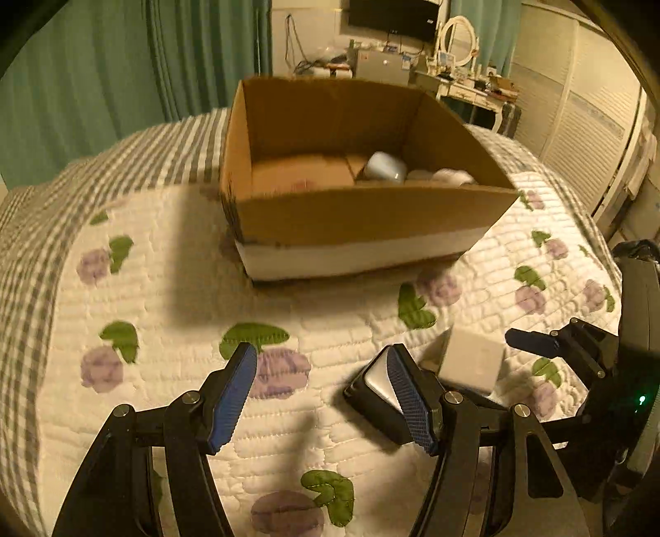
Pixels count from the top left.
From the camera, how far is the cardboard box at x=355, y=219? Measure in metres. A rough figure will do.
It's 0.14 metres away.
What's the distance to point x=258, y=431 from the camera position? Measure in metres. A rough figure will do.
It's about 0.14 metres away.
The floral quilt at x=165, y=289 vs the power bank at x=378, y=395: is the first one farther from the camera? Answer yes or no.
yes
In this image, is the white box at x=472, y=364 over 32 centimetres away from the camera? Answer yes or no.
no
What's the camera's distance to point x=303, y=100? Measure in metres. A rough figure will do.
I'd estimate 0.22 metres.
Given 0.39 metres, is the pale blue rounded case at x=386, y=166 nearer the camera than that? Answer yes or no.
yes
